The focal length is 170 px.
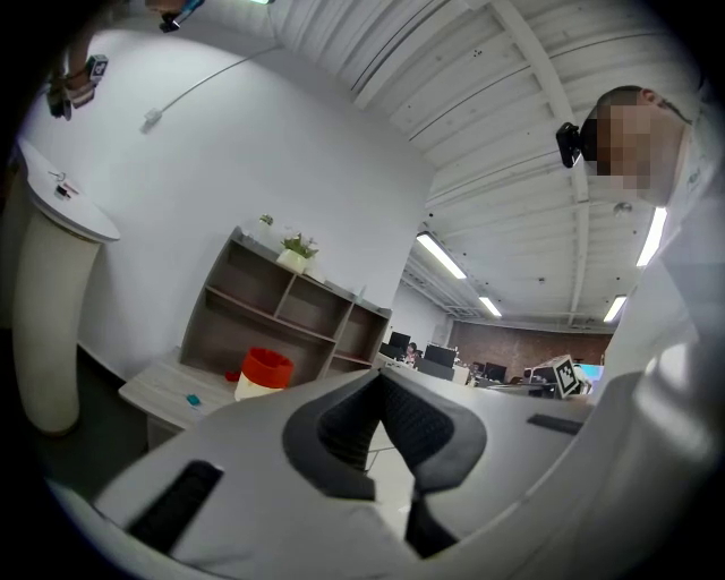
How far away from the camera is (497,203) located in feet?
4.992

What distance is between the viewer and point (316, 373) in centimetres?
79.6

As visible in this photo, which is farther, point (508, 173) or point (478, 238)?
point (478, 238)

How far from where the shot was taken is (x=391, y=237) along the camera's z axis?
117.1cm

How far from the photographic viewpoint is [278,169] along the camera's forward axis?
2.481 ft

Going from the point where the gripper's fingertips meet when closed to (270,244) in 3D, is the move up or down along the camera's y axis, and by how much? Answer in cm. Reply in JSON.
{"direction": "up", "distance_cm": 25.9}

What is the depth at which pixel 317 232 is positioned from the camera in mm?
888

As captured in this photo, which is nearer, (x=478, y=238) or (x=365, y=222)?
(x=365, y=222)

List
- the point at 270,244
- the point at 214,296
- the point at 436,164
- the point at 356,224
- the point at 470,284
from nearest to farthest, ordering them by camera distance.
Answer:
the point at 214,296 → the point at 270,244 → the point at 356,224 → the point at 436,164 → the point at 470,284

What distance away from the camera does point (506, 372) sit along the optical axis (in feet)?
11.510

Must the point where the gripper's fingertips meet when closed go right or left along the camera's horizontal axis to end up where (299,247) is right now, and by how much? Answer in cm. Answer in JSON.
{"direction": "left", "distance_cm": 33.7}

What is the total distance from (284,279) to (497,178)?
1.985 m

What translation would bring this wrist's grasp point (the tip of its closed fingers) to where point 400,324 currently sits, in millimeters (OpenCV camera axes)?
(754, 962, 4274)

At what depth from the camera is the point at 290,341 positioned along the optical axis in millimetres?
792

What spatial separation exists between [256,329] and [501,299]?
188.43 inches

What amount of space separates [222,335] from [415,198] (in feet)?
5.187

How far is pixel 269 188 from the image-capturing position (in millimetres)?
738

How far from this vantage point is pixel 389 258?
3.787 ft

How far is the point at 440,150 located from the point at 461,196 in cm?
62.3

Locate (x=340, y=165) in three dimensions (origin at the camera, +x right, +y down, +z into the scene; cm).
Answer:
(-20.0, -77.5, 95.8)

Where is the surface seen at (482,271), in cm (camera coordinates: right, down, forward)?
(212.0, -28.3, 294.4)

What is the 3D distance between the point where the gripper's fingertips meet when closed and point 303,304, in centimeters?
81.4

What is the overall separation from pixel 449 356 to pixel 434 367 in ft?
1.057

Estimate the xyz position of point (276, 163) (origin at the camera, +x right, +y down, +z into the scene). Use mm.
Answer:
(-520, -676, 751)

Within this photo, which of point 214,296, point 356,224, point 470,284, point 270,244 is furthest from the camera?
point 470,284

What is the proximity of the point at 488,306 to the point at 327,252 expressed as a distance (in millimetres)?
4027
